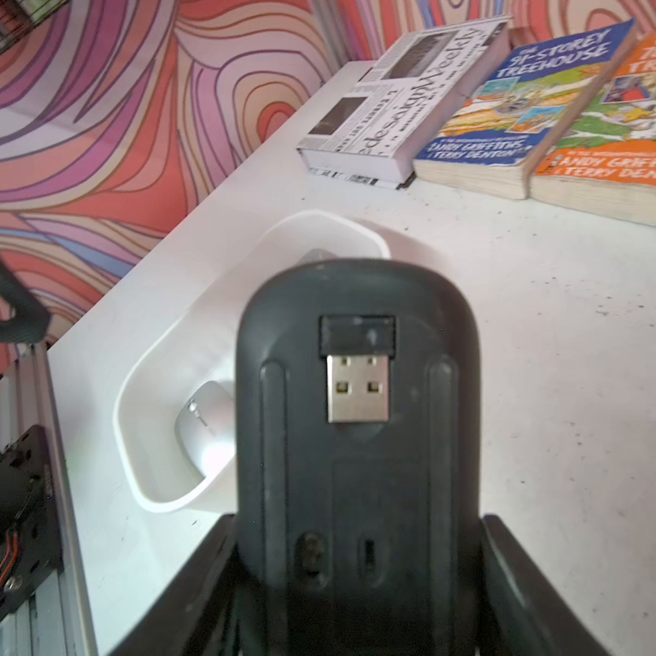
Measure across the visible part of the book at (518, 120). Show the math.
Real size ≈ 20.4 cm
Edge pixels: (462, 187), (598, 28)
Apparent size = √((598 - 462)² + (187 - 28)²) = 209 px
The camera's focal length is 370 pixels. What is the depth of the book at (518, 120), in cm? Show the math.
Depth = focal length × real size / apparent size = 370 × 20.4 / 209 = 36.1 cm
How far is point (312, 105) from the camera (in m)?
0.676
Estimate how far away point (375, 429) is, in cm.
6.6
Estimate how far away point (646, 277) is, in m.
0.254
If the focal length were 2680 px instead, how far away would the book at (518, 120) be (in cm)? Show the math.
Depth = focal length × real size / apparent size = 2680 × 20.4 / 209 = 261.6 cm
